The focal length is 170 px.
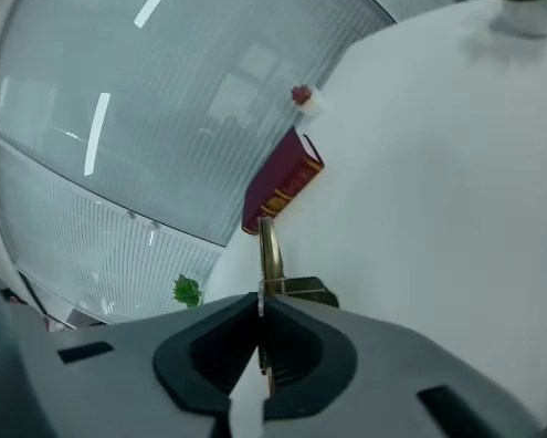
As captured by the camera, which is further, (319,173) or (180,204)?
(180,204)

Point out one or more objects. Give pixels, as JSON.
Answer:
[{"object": "tabletop", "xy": [456, 177]}]

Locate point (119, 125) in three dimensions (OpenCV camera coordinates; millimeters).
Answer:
(-460, -285, 344)

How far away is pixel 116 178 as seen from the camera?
41.6 cm

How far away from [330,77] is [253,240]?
50.8 cm

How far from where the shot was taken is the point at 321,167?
0.897ft

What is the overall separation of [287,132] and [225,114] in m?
0.192

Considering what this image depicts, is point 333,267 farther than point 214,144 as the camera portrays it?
No

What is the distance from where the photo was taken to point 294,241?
274 millimetres

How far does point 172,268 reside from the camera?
0.647 m

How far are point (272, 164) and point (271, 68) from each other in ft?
0.941

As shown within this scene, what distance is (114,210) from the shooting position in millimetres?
460

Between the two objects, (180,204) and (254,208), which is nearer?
(254,208)

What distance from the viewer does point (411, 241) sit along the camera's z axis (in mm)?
129

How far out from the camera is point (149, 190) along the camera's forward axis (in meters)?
0.464

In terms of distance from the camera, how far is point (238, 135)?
1.440 ft

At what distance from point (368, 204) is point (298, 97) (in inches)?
11.84

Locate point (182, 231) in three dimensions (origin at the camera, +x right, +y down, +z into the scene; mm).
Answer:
(-332, 48, 560)
